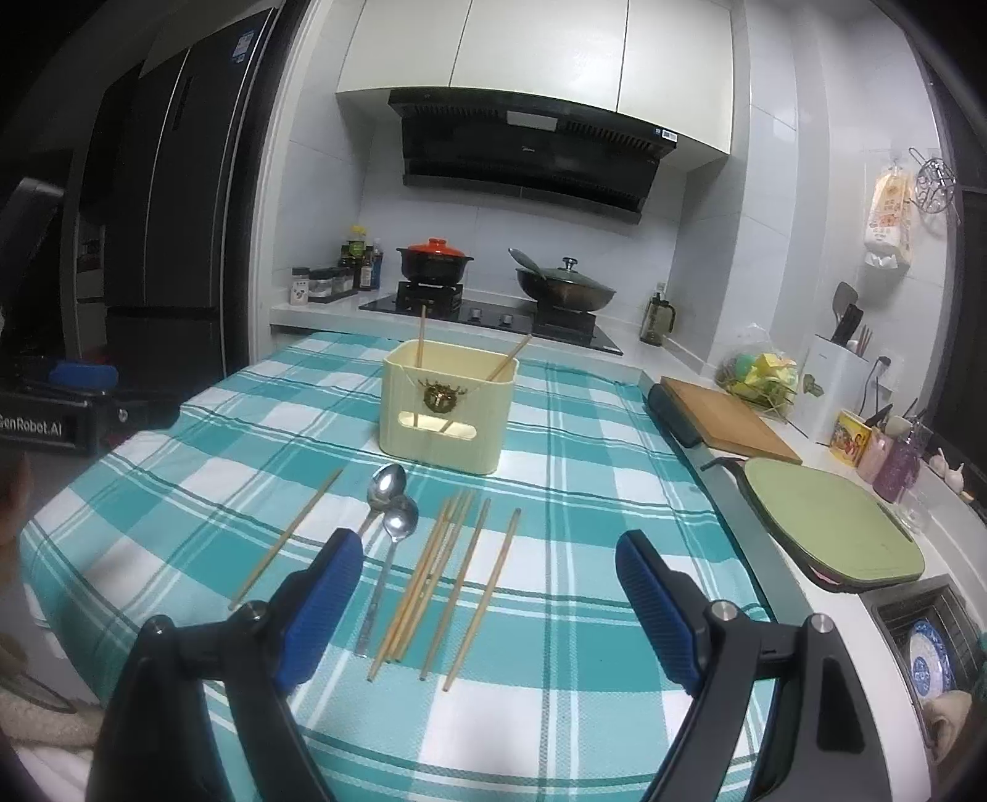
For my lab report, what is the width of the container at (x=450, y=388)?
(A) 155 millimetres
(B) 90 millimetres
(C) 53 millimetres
A
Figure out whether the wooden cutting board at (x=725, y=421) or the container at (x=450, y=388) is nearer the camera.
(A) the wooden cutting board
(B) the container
B
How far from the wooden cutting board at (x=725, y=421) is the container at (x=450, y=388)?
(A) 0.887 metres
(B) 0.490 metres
B
